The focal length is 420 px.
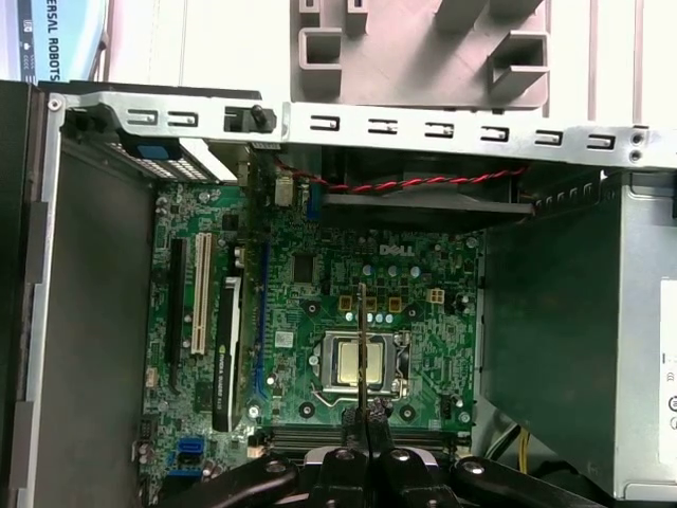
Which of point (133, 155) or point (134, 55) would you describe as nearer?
point (133, 155)

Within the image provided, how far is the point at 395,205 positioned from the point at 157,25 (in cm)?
27.7

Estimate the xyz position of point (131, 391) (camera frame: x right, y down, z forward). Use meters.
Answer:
(-0.143, 0.091, 0.286)

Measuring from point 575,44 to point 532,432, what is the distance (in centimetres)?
30.6

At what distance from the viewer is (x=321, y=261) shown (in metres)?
0.313

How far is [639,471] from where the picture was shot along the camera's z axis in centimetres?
17.5

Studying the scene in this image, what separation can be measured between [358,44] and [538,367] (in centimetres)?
26.8

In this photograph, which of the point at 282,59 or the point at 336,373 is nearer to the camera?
the point at 336,373

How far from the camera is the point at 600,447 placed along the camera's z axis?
0.184 metres

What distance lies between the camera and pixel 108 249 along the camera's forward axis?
0.248 metres

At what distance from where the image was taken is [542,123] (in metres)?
0.163

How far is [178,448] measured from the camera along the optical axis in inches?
11.80

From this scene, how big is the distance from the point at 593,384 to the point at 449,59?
0.855ft

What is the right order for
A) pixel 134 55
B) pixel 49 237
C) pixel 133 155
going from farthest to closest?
pixel 134 55
pixel 133 155
pixel 49 237

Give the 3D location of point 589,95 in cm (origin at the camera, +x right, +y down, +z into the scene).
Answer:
(20.6, -13.4, 34.0)

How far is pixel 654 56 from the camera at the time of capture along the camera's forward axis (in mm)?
343

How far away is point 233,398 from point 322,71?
0.223 metres

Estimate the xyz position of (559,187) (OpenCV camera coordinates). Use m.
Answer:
(0.121, -0.039, 0.228)

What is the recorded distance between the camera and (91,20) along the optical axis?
0.293 meters

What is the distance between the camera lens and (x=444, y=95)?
0.331 m

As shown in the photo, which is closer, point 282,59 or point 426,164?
point 426,164

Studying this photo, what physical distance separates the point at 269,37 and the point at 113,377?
0.273 m

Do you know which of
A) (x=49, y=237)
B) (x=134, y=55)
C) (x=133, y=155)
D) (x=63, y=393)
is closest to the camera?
(x=49, y=237)
